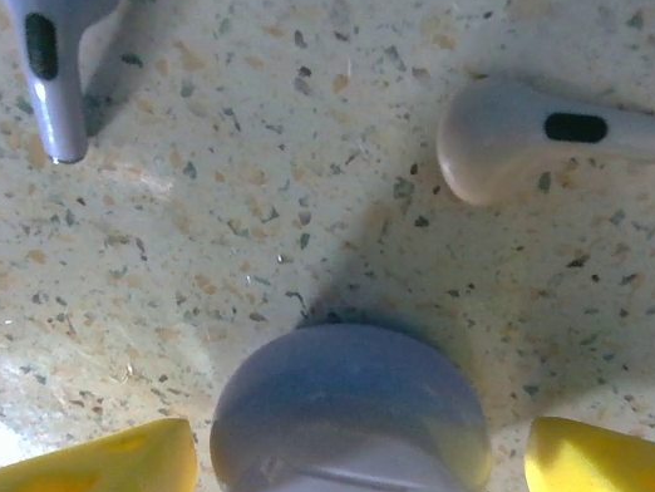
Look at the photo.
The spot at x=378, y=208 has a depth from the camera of 77 mm.
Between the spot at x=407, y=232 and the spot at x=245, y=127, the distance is 29 mm.
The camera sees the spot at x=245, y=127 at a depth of 73 mm.
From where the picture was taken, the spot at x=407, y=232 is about 78 mm away.
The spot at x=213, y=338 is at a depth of 93 mm.
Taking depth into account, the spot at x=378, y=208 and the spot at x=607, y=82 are 36 mm apart.
